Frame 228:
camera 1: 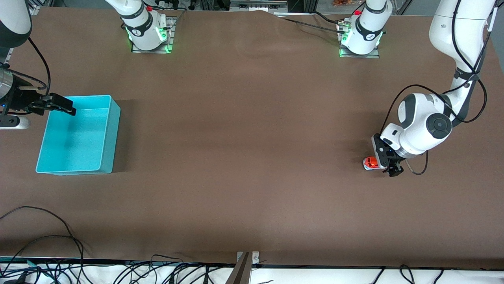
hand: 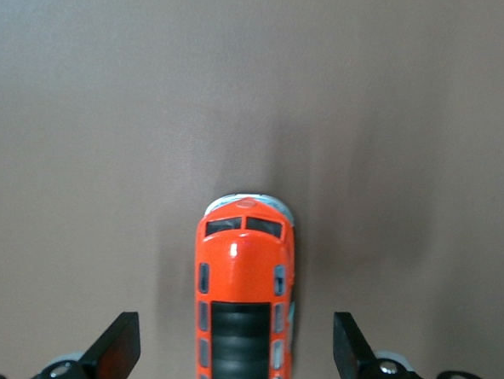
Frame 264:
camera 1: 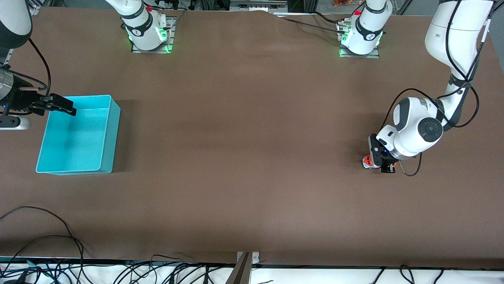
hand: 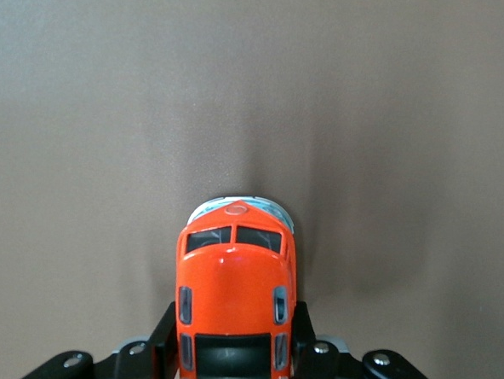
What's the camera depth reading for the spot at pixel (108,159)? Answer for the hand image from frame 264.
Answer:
0.158 m
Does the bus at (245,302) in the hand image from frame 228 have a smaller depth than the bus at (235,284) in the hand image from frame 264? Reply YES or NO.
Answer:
NO
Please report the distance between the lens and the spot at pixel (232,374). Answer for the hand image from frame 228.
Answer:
0.145 m
